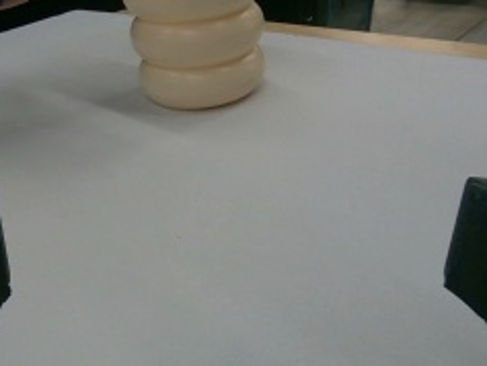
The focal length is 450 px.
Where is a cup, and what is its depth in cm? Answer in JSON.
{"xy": [200, 33], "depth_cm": 30.9}
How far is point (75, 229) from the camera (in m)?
0.24
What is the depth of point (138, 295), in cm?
19.5
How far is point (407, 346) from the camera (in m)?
0.16
